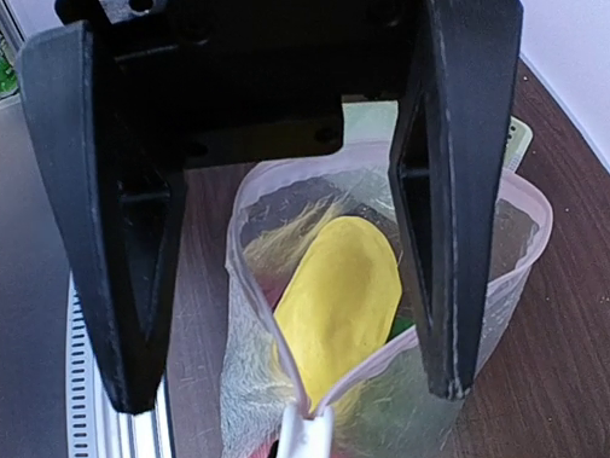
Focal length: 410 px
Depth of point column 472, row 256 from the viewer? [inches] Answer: 2.5 inches
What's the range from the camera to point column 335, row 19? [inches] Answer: 3.0 inches
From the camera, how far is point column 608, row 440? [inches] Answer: 13.4 inches
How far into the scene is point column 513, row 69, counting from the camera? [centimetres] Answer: 6.4 centimetres
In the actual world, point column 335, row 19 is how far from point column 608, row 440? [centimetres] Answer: 52.3 centimetres
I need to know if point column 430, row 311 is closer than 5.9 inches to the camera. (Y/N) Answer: Y
